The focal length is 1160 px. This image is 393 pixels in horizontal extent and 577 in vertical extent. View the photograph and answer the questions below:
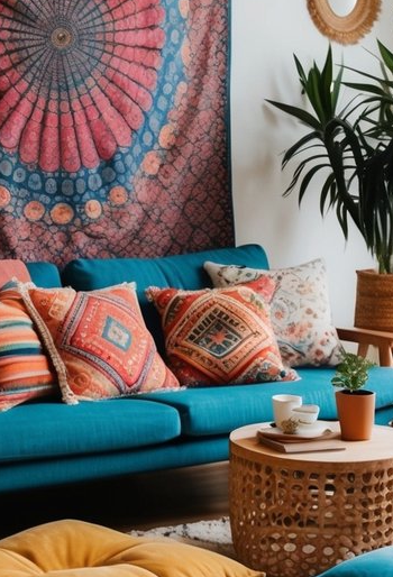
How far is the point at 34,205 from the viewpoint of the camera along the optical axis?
4.30 meters

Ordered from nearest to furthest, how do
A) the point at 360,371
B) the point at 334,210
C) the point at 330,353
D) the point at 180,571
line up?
the point at 180,571 < the point at 360,371 < the point at 330,353 < the point at 334,210

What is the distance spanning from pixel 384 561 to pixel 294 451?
460 millimetres

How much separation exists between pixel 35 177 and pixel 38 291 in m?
0.61

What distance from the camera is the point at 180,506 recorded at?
4.02 metres

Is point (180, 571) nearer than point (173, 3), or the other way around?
point (180, 571)

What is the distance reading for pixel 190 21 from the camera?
4.69 metres

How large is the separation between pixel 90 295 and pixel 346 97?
197 cm

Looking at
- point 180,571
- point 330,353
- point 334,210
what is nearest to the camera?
point 180,571

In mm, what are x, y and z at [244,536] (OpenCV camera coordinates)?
(125, 664, 3264)

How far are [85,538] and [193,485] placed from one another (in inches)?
55.1

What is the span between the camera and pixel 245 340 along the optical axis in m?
4.04

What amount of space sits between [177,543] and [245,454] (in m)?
0.33

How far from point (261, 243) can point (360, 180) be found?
0.54 metres

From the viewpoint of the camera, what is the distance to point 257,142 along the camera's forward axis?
498 cm

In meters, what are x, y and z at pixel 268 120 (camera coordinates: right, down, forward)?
(0.31, -0.72, 5.02)

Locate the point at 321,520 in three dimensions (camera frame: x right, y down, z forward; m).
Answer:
(0.32, 0.60, 3.16)

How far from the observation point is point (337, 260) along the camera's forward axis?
5.34 m

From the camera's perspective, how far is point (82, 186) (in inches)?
174

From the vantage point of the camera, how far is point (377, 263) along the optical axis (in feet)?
16.4

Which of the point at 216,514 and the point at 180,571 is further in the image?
the point at 216,514

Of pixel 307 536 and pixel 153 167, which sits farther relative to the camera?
pixel 153 167

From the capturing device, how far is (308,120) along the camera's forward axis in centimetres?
484
